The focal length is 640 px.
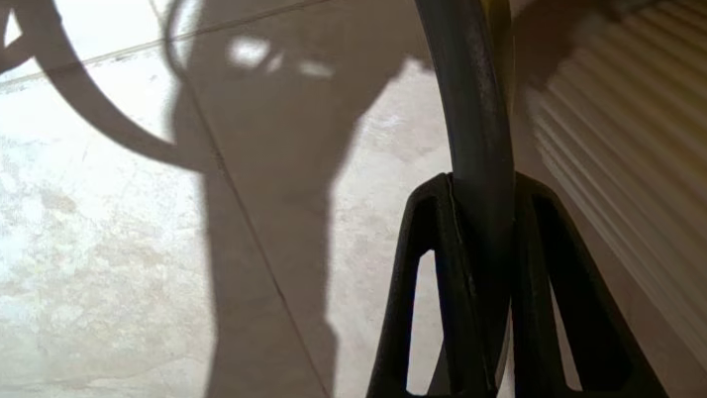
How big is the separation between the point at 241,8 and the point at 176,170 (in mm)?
130

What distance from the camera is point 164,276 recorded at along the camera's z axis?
1.739 ft

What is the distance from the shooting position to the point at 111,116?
0.463 metres

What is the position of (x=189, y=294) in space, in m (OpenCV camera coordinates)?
(-0.133, 0.079, 0.540)

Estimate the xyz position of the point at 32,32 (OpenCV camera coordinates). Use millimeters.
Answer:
(-201, -105, 432)

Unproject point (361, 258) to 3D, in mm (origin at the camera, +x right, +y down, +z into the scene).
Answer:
(8, 51, 540)

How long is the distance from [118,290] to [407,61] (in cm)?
29.3

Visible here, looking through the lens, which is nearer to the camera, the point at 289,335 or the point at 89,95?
the point at 89,95

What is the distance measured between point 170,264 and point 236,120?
13.5cm

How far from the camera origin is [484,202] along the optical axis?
0.116m

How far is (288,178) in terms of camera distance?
500mm

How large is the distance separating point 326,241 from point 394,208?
62 millimetres

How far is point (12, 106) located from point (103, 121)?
0.186 feet

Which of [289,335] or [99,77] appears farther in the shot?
[289,335]

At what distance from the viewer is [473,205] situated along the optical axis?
117 millimetres

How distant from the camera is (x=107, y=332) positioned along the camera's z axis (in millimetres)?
550

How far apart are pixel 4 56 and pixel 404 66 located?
0.262 meters

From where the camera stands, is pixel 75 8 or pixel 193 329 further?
pixel 193 329

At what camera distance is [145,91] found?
45.7 cm

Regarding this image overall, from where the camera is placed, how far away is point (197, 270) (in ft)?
1.740

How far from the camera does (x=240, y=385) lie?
1.936ft
